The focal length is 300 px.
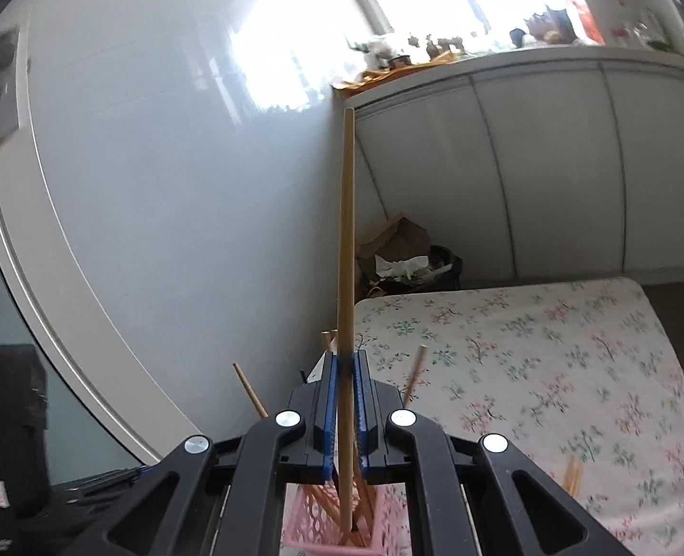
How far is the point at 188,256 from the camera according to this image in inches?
16.85

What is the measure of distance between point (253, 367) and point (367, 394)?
18.56 inches

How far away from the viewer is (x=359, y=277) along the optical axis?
815 millimetres

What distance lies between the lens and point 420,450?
62 millimetres

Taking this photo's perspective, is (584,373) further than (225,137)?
No

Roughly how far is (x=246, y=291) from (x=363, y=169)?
57.1 cm

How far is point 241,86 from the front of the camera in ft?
1.675

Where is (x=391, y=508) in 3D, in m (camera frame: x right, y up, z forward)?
(0.051, -0.240, 0.235)

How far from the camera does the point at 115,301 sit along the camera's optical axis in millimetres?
321

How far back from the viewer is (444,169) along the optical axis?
0.791m

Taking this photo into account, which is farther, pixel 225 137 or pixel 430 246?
pixel 430 246

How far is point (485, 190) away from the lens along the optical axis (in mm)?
760

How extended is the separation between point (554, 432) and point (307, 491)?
0.268m

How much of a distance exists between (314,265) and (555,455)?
0.592 m

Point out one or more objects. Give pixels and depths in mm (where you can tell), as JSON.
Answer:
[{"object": "holder", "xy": [313, 524], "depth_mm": 184}, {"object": "brown paper bag", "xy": [403, 251]}, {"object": "long wooden chopstick", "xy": [346, 237], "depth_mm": 133}]

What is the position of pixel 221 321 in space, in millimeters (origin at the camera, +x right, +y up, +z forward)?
(-205, -72, 468)

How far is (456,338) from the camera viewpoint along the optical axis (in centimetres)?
43.0

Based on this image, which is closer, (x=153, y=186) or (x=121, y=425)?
(x=121, y=425)
